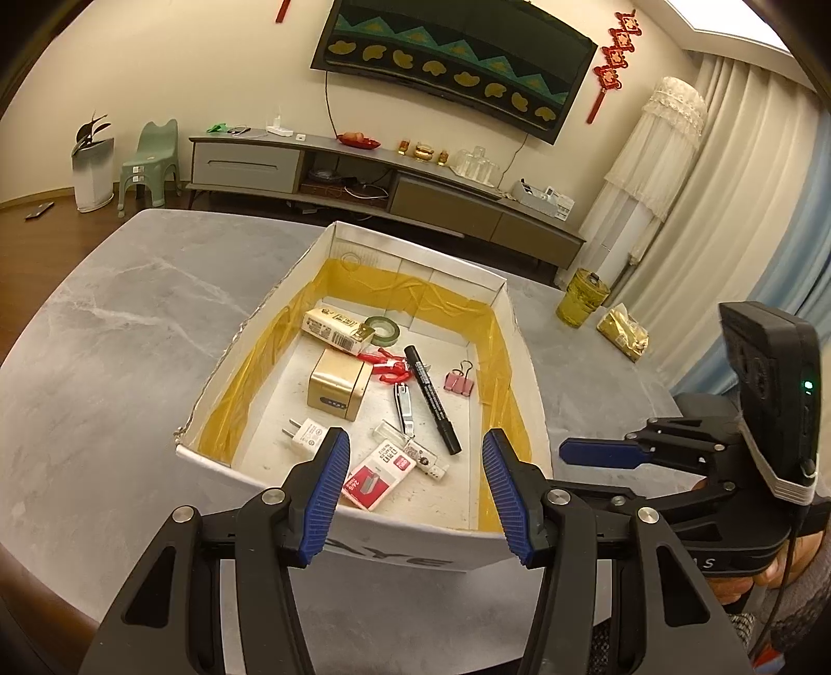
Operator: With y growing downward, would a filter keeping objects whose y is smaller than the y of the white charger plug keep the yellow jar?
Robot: Yes
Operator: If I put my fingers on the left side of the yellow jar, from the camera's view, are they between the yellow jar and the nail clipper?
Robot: Yes
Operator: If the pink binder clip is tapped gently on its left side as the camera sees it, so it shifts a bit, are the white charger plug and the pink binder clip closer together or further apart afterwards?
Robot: Further apart
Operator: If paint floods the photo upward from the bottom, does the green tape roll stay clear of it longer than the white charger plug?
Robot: Yes
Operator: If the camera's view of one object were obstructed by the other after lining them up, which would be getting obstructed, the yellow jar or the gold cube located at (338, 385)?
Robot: The yellow jar
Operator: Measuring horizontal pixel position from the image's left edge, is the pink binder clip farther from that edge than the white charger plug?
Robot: Yes
